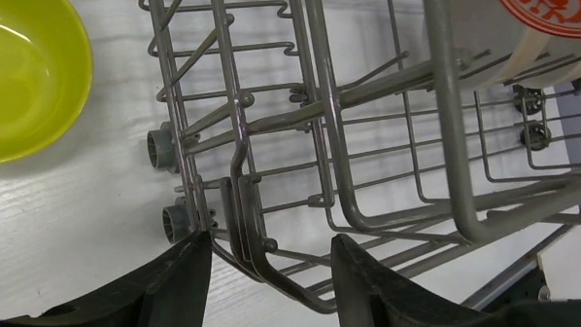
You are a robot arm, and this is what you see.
[request] Sideways adjustment for the lime-yellow bowl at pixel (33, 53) in inches?
[reply] 5.8 inches to the left.
[request] How far past the fingertips, in the pointing direction, is the lime-yellow bowl in inches?
[reply] 5.2 inches.
[request] Suppose you drive the end effector forward by 2 inches. Would you still come up short of the rack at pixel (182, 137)? Yes or no?
[reply] Yes.
